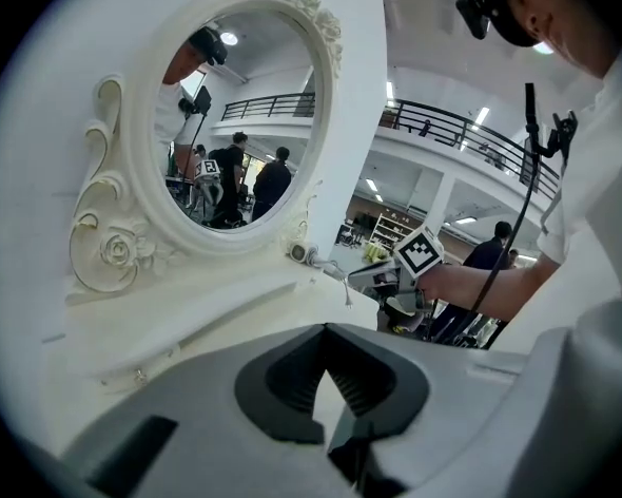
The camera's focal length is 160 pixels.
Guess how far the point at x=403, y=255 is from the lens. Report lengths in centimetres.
~24.8 centimeters.

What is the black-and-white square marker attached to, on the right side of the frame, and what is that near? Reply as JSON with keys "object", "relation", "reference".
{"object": "black-and-white square marker", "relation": "on", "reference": "device at the end of the person's arm"}

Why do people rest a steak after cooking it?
Resting lets the juices settle back through the meat, so less runs out when you cut it.

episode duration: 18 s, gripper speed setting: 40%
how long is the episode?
18 s

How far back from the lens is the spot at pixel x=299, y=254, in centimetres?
~60.4 centimeters.

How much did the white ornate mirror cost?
The photo can't tell me what the mirror cost.

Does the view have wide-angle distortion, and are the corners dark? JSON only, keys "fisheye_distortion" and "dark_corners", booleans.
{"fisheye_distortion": true, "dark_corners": true}

